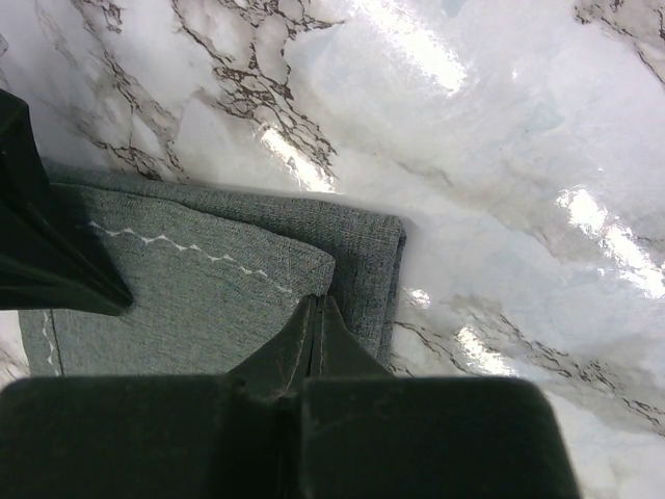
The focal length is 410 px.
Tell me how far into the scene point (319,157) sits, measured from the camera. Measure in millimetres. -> Close to 173 millimetres.
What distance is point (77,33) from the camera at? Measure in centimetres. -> Its depth is about 19.7 centimetres.
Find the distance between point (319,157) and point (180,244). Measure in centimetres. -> ~8.3 centimetres
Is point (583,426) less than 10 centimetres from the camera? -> No
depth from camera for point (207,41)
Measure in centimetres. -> 17.5 centimetres or so.
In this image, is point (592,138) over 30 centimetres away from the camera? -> No
